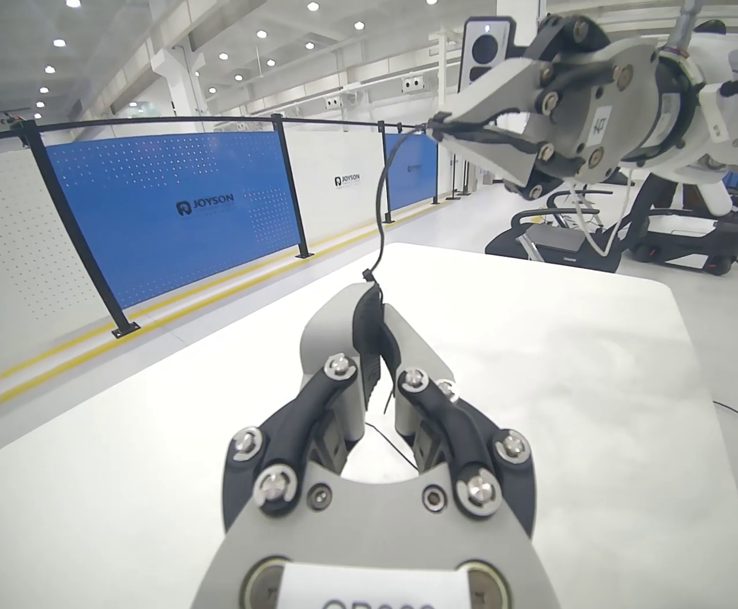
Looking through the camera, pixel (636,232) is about 90 cm away.
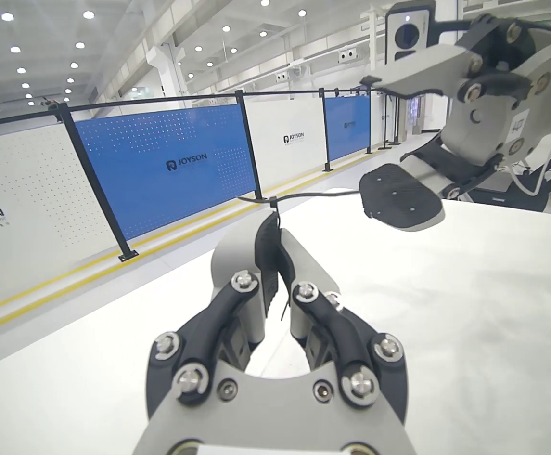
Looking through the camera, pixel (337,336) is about 7 cm away.
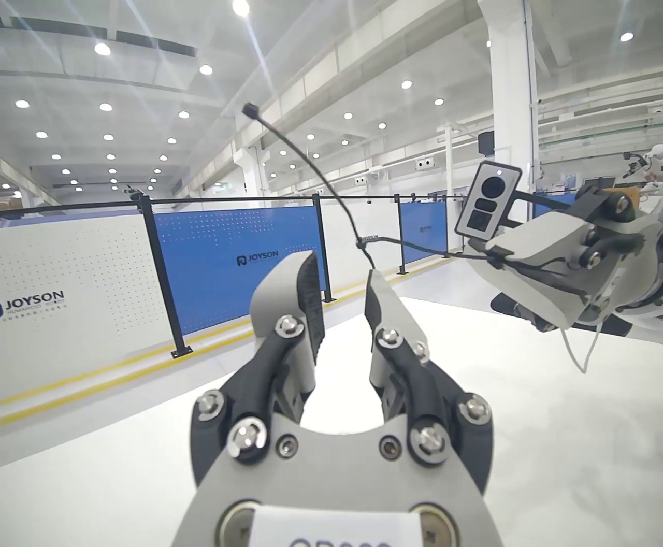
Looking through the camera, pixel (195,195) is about 567 cm away.
